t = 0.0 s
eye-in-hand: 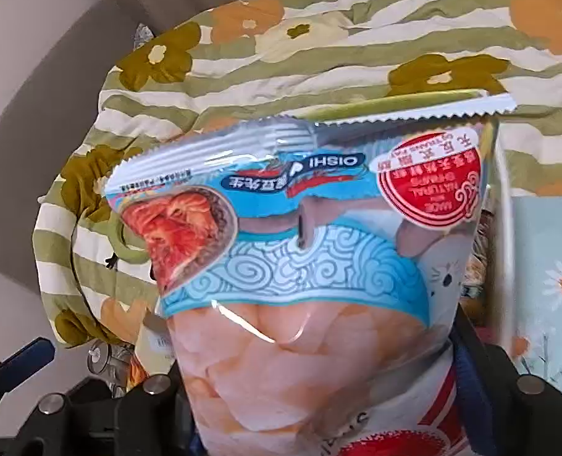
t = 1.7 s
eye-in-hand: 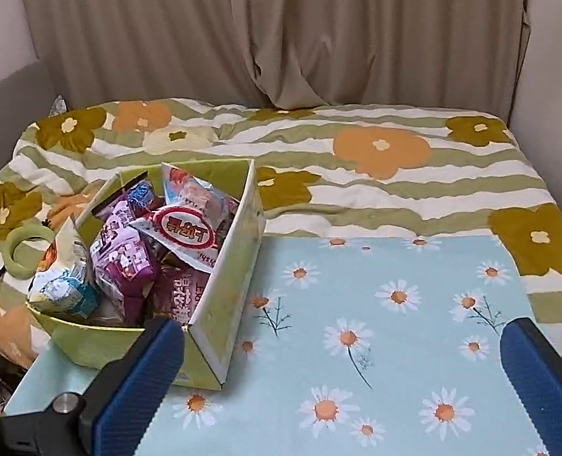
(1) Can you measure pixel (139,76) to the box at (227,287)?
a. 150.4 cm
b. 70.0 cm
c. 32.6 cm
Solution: a
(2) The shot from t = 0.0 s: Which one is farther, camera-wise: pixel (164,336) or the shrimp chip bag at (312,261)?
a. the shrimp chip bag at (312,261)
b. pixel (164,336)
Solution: b
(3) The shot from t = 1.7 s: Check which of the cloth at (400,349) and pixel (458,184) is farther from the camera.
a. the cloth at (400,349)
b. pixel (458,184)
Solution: b
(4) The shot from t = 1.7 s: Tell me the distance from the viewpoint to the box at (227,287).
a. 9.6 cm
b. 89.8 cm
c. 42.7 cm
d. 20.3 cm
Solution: c
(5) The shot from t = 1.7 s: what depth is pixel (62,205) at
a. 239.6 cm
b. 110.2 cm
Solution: b
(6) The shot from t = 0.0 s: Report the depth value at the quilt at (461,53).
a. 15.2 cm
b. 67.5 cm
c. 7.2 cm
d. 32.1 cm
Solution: b
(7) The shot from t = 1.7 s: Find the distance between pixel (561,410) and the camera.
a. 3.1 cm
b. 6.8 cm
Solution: b
